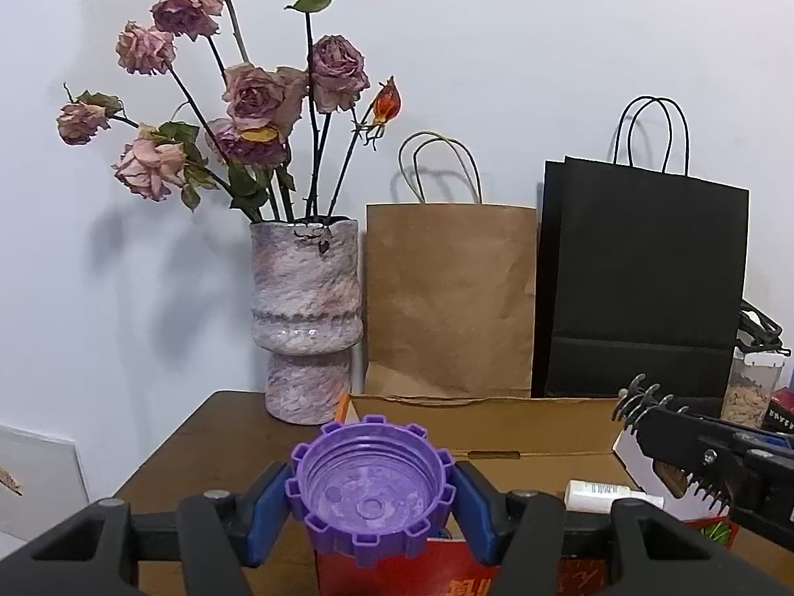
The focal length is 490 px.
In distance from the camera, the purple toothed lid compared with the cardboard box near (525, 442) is closer.
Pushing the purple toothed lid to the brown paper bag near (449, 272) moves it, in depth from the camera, farther
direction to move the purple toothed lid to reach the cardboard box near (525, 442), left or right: right
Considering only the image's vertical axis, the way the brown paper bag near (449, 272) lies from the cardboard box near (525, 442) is up.
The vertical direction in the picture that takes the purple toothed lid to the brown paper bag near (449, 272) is up.
